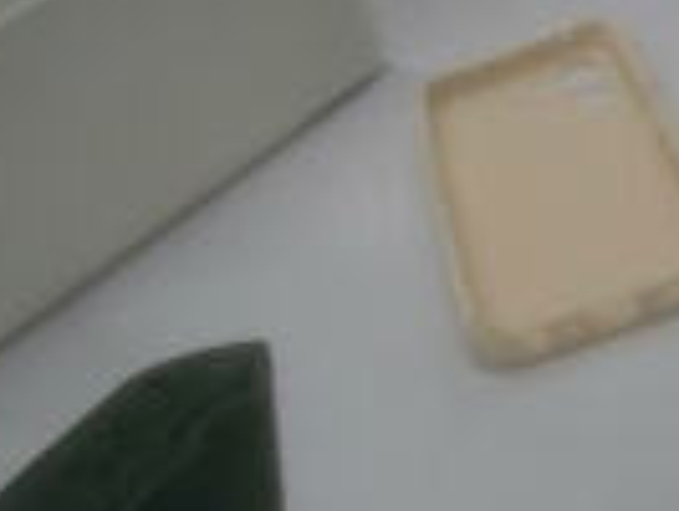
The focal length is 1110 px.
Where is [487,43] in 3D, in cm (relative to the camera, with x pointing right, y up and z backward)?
(6.2, 8.8, -46.4)

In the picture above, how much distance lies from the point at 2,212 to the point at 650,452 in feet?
0.784

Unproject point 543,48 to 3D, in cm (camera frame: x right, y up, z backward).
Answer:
(7.9, 8.0, -43.0)

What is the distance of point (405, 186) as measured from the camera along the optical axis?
1.317 feet

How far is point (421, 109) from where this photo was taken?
42.4 cm

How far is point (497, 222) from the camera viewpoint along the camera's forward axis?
36.2 cm

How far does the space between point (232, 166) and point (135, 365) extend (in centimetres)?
9.9

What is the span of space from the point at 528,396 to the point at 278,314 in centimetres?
10.4

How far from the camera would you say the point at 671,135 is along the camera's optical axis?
0.355 meters

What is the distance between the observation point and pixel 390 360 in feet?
1.085

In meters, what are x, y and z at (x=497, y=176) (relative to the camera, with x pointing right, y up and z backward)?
(0.055, 0.027, -0.383)

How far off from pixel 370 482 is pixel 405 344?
52 mm

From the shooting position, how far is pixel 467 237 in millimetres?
362

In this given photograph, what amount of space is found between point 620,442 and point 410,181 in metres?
0.160

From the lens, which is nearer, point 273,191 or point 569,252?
point 569,252

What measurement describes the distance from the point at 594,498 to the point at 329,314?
0.415 ft

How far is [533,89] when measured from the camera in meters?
0.421

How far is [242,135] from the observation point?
0.445m

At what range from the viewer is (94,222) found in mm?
422
